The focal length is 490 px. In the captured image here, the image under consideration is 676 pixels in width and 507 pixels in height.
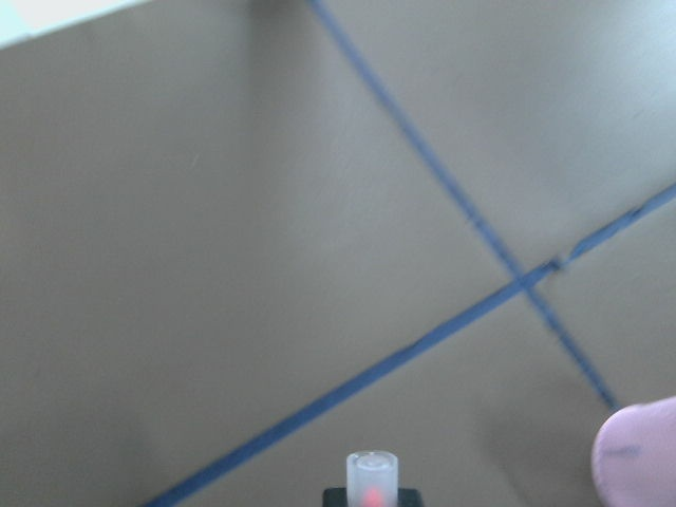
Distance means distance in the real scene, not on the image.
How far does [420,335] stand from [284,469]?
4.55 inches

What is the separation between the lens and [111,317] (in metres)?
0.309

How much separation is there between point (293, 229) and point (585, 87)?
26.5cm

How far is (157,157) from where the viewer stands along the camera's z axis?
343 mm

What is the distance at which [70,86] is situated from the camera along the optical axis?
1.170 feet

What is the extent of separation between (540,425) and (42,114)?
0.396m

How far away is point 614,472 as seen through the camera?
0.975ft

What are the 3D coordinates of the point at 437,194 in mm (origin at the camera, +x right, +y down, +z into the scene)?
(71, -44, 350)

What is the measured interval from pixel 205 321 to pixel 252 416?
0.217ft

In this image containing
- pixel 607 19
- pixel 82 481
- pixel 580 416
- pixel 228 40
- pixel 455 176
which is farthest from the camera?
pixel 607 19

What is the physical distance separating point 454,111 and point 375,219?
0.368 feet

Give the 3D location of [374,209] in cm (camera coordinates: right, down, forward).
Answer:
(2.5, -3.2, 34.2)

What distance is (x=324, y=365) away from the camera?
0.307 metres

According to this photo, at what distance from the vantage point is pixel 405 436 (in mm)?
294

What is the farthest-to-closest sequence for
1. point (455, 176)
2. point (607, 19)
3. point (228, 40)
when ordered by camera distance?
point (607, 19) → point (228, 40) → point (455, 176)

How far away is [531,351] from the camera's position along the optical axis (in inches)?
12.44

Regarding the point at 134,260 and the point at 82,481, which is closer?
the point at 82,481

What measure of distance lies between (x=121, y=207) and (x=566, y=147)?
12.81 inches

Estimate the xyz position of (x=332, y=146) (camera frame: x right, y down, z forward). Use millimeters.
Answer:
(-5, -80, 356)

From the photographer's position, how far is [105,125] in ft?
1.144

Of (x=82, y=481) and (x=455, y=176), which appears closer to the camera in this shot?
(x=82, y=481)

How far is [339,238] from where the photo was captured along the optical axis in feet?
1.092
